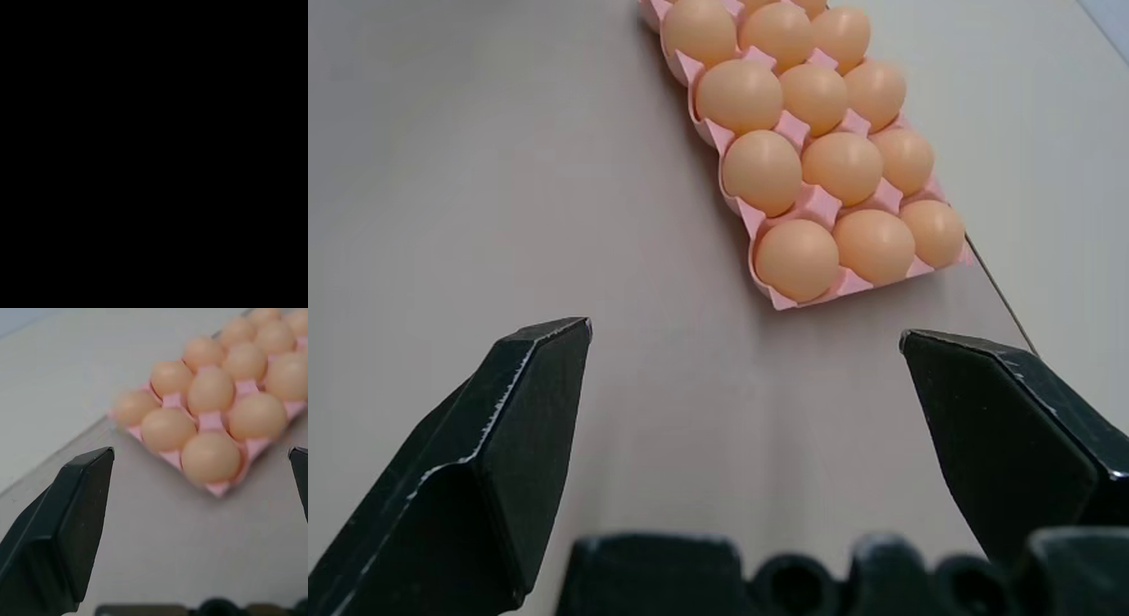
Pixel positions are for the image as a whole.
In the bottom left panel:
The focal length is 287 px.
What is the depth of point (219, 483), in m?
0.191
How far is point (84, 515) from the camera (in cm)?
7.3
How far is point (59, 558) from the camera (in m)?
0.062
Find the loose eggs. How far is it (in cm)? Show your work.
Location: (211, 458)
Endpoints: (180, 460), (241, 457)
Size in pixels = √((241 - 180)² + (460 - 457)²) = 61 px
True size ≈ 4.2 cm
Depth = focal length × true size / size in pixels = 287 × 4.2 / 61 = 19.8 cm
